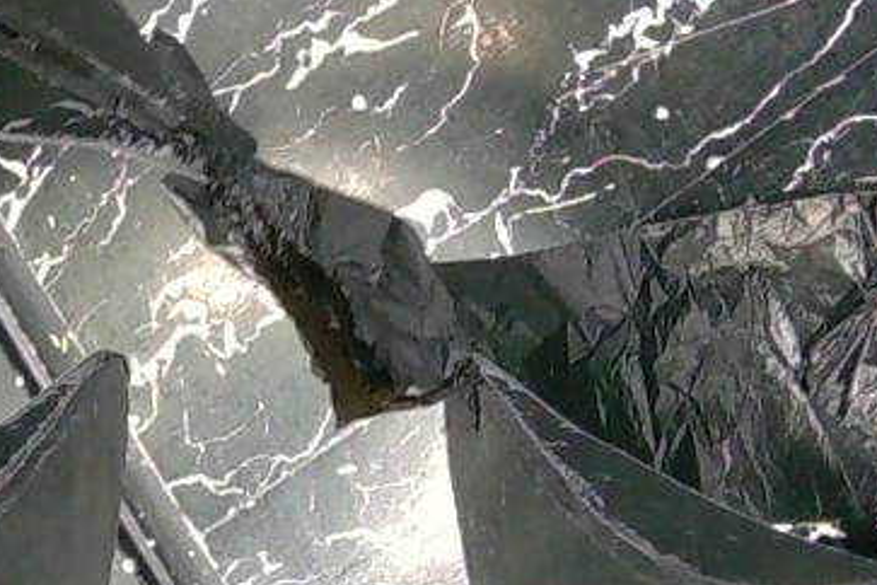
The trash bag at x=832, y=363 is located 27.2 centimetres from the end effector's fingertips.
